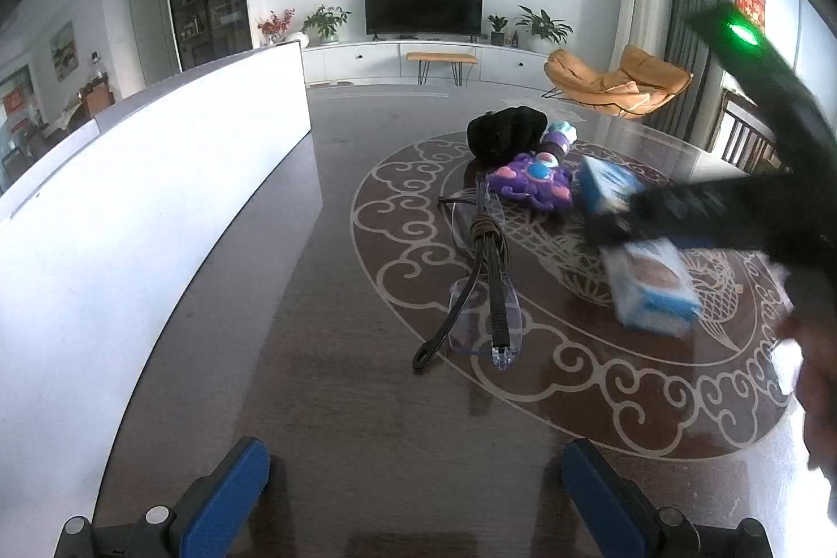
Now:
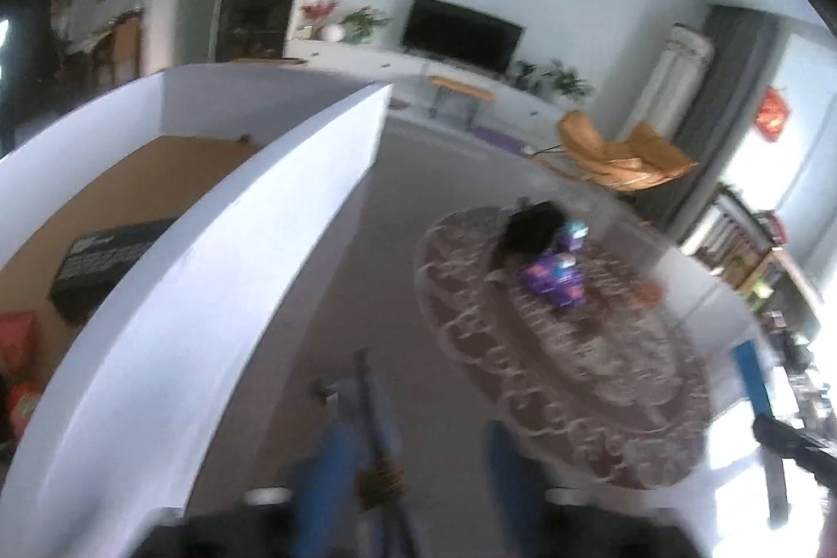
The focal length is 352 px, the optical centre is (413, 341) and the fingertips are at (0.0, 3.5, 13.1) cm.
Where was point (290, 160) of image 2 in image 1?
[122, 135]
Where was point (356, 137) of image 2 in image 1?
[267, 100]
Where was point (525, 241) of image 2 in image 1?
[488, 147]
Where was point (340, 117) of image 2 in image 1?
[204, 79]
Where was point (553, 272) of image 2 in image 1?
[530, 172]
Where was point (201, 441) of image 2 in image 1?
[95, 467]
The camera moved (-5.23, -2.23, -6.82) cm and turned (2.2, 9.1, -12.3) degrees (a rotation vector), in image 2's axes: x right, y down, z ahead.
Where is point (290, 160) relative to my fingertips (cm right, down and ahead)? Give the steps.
Same point in image 1: (122, 135)
Lens distortion: too large to triangulate
Depth by eye ≈ 14.6 cm
Right of the camera ≈ -5.9 cm
Down from the camera ≈ -8.7 cm
From the fingertips = (right, down, depth) - fingertips = (-5.9, -8.7, 14.6) - (0.0, 3.5, 13.1) = (-5.9, -12.2, 1.5) cm
Between the fingers? no
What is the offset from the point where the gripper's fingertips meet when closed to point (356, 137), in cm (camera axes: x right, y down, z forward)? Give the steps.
Same point in image 1: (267, 100)
Lens distortion: too large to triangulate
Depth by eye ≈ 24.7 cm
Right of the camera ≈ -4.6 cm
Down from the camera ≈ -16.4 cm
From the fingertips = (right, down, depth) - fingertips = (-4.6, -16.4, 24.7) - (0.0, 3.5, 13.1) = (-4.6, -19.9, 11.6) cm
Between the fingers? no
